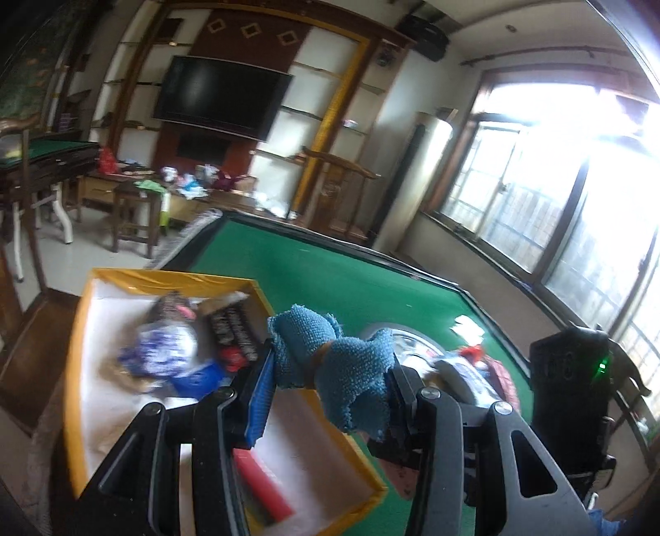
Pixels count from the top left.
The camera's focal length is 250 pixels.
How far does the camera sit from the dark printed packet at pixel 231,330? The depth is 24.9 cm.
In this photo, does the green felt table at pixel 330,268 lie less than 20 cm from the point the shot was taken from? No
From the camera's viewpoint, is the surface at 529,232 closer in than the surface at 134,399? No
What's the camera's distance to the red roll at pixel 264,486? 14.0 cm.
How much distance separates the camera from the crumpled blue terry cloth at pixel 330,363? About 9.1 cm from the camera.
